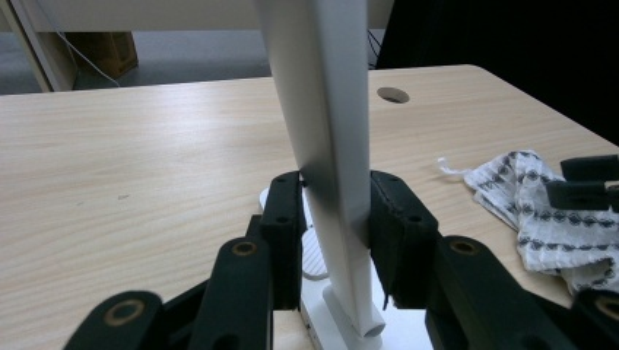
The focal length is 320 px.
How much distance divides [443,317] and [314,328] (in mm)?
141

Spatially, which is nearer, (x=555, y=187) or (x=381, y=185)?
(x=381, y=185)

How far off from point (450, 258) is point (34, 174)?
35.2cm

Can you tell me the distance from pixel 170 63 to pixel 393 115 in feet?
6.055

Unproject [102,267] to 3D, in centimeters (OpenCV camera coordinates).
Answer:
(-14.9, 6.7, 22.6)

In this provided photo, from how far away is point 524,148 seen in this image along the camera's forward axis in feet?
1.348

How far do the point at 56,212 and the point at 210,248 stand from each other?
0.434 feet

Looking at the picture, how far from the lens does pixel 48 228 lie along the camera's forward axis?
0.244 metres

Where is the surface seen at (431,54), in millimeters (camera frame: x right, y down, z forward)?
(557, -552, 1443)

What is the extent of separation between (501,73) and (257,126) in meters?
1.188

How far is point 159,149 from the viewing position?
327 millimetres

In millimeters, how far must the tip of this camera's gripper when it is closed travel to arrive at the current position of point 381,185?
24

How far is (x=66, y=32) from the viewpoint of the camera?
4.900ft

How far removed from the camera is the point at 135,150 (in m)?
0.322

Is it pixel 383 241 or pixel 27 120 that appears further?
pixel 27 120

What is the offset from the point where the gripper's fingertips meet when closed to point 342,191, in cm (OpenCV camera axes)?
(-0.1, -0.3, -3.3)

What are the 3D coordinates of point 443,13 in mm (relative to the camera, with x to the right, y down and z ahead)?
(561, -680, 1323)

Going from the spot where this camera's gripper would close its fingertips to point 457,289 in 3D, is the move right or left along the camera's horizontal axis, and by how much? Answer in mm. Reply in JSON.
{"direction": "right", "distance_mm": 18}

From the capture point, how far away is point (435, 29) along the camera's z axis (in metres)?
1.366

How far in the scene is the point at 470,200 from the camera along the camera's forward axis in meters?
0.325

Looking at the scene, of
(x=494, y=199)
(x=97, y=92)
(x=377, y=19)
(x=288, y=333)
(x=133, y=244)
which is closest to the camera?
(x=288, y=333)

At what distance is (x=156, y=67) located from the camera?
1834 mm

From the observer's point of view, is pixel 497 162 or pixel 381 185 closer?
pixel 381 185

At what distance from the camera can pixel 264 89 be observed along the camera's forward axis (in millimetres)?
445

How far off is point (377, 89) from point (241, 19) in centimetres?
124.3

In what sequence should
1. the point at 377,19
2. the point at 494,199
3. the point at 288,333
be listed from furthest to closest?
the point at 377,19
the point at 494,199
the point at 288,333

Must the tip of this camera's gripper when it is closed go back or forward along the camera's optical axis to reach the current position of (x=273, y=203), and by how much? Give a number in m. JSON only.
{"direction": "back", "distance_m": 0.028}
